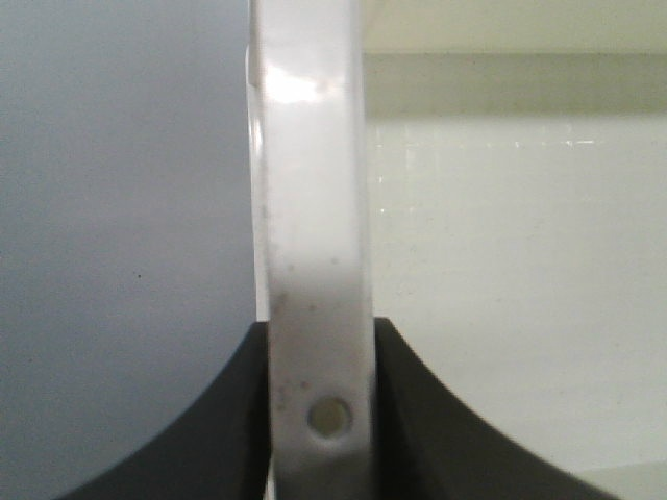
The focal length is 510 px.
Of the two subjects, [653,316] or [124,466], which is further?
[653,316]

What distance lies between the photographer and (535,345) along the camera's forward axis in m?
0.302

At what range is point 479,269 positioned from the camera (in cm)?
30.0

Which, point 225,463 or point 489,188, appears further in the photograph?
point 489,188

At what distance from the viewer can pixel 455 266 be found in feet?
0.977

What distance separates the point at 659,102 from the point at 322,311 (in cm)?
33.1

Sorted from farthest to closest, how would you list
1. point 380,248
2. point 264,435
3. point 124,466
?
point 380,248 → point 264,435 → point 124,466

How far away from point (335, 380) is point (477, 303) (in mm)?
235

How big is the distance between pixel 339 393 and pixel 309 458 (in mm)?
11

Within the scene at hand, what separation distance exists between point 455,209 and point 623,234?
0.108m

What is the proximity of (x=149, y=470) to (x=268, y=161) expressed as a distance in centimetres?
4.7

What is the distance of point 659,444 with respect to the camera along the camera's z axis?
316 millimetres

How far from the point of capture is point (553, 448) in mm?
300

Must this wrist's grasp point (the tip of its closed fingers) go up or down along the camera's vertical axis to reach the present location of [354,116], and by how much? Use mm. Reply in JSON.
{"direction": "up", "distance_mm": 49}

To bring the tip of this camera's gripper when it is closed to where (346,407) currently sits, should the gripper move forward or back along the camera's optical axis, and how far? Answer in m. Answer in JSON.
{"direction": "back", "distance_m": 0.037}

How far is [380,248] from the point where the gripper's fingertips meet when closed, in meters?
0.178

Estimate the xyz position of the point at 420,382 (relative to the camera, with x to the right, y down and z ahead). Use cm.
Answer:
(1.7, 2.7, 8.9)

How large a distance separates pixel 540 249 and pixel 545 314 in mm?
38

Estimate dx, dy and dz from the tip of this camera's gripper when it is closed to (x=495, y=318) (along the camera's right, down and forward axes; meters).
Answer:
(0.101, 0.022, 0.179)

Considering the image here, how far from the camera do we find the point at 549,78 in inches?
12.18

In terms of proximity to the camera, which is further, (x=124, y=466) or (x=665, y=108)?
(x=665, y=108)

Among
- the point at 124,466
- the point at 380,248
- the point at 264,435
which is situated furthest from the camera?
the point at 380,248

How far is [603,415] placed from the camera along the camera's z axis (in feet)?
1.001

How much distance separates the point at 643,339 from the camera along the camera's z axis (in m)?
0.313

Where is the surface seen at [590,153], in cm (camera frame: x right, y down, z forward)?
(16.3, -4.5, 31.3)

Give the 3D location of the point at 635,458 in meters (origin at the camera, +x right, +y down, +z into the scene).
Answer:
(0.191, 0.141, 0.314)

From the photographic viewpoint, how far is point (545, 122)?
30.9 cm
